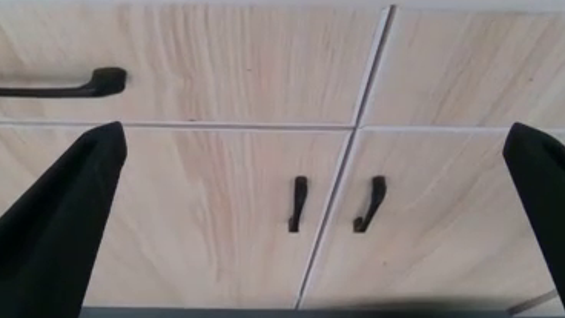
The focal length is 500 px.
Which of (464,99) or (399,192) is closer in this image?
(464,99)

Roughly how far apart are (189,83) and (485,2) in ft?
0.62

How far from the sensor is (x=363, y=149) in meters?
0.43

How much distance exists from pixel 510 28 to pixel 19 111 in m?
0.34

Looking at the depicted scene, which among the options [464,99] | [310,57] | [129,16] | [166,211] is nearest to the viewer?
[129,16]

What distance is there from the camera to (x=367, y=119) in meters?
0.39

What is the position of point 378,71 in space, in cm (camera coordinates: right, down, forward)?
(6.3, -5.7, 33.4)

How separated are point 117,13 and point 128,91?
7.7 centimetres

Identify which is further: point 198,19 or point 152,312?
point 152,312

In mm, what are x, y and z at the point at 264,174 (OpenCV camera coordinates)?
(-15, 14, 469)

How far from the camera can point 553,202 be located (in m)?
0.11

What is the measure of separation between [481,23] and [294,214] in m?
0.28

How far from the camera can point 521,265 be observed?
74.6 centimetres

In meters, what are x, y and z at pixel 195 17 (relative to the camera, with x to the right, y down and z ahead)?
(-0.048, -0.080, 0.291)

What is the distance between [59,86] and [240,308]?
2.507ft

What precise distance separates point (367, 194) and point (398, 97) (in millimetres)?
170

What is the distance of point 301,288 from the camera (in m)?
0.88

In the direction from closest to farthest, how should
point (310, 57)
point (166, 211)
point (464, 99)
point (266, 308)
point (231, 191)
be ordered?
point (310, 57), point (464, 99), point (231, 191), point (166, 211), point (266, 308)

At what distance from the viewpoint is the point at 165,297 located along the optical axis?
3.054 feet

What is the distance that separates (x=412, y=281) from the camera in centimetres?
82.9

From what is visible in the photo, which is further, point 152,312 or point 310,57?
point 152,312

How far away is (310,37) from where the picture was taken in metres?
0.31

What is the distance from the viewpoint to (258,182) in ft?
1.60
